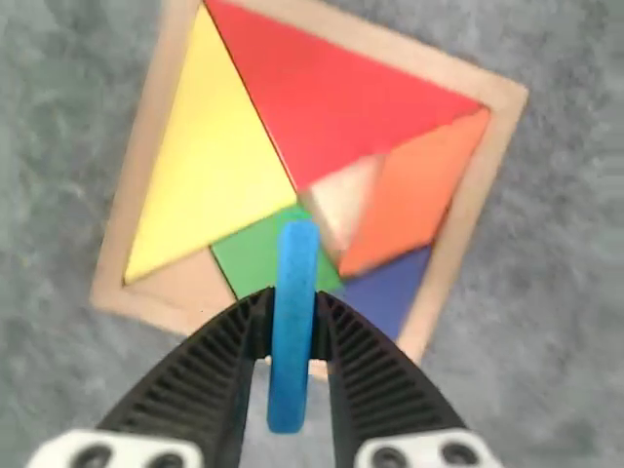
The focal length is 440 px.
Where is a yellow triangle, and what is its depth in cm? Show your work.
Pixel: (219, 179)
Opposite edges: (162, 144), (287, 178)
Size in pixels = √((287 - 162)² + (178 - 144)²) = 130 px
Actual size ≈ 4.4 cm
Distance from the camera = focal length × actual size / size in pixels = 440 × 4.4 / 130 = 14.9 cm
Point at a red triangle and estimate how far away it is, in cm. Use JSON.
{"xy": [332, 106], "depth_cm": 14.9}
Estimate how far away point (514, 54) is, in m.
0.156
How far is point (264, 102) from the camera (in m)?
0.149
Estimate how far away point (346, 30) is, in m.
0.145
